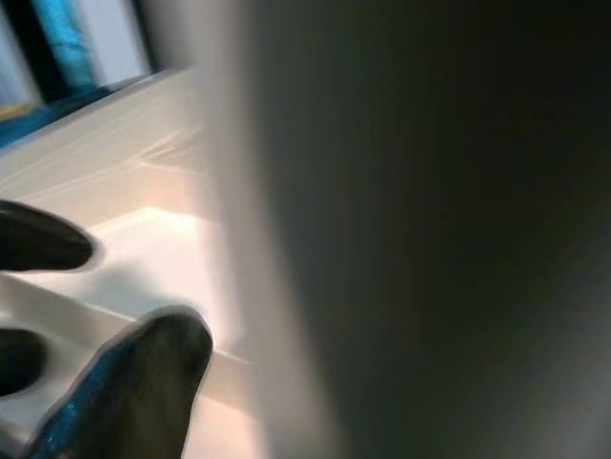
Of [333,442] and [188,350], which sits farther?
[333,442]

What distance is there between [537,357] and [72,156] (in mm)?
313

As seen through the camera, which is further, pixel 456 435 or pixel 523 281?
pixel 523 281

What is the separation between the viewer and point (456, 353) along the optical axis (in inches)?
3.62

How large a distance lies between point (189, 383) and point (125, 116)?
363 millimetres

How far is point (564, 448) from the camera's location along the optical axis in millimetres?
101

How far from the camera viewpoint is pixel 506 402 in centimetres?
9.2

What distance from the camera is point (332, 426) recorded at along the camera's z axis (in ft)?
0.37

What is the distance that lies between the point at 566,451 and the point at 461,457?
2.7cm

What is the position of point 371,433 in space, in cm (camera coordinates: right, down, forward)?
(1.5, 4.6, 10.2)

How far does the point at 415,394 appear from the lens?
0.10 meters

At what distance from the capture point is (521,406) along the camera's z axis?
9.2 cm

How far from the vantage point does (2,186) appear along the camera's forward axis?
271mm

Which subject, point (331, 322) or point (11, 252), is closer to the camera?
point (331, 322)

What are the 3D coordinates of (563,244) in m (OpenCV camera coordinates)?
(0.070, 0.004, 0.126)

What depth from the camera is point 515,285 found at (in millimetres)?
128

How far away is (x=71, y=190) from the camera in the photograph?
283 mm

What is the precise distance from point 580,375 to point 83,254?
0.489ft

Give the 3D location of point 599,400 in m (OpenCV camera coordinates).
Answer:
(0.064, 0.037, 0.100)

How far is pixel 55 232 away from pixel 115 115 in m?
0.29
